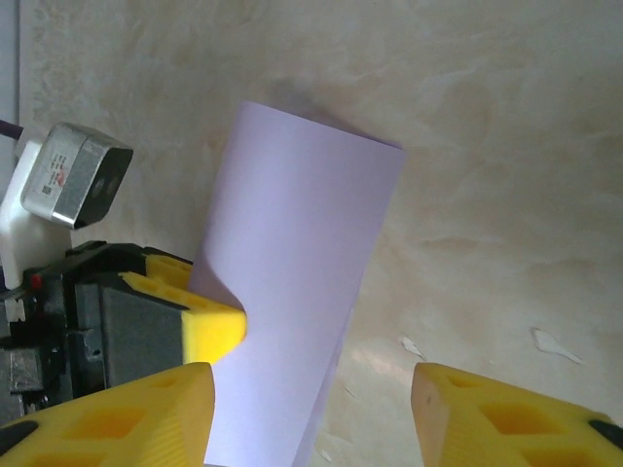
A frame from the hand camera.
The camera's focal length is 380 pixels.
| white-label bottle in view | no |
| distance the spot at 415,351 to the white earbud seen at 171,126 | no white earbud in this image |
| distance the spot at 84,106 to the spot at 477,205 | 40 cm |
| camera-to-spot at 306,434 distance | 20 cm |
